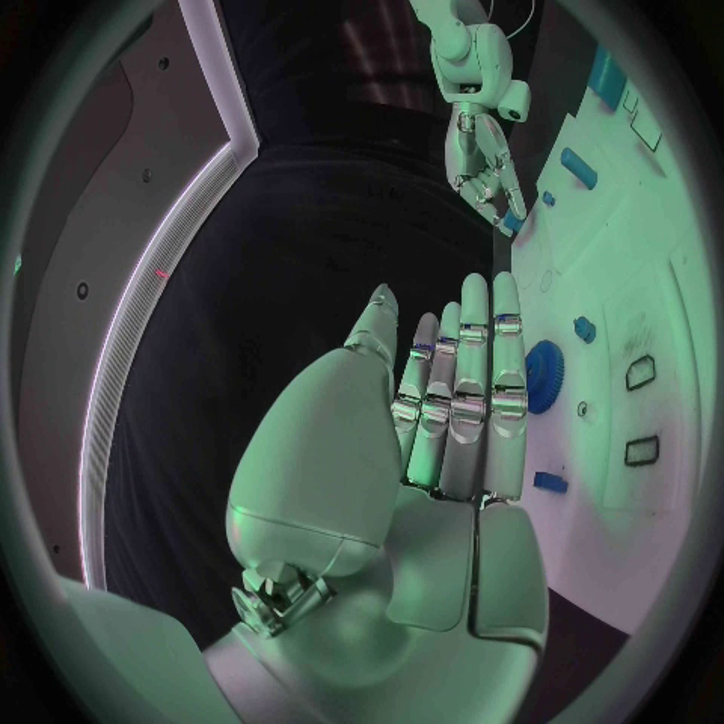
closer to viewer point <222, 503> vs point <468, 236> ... point <222, 503>
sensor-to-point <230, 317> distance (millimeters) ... 699
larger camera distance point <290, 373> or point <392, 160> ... point <392, 160>
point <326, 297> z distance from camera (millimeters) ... 690
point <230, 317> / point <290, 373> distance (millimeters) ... 355
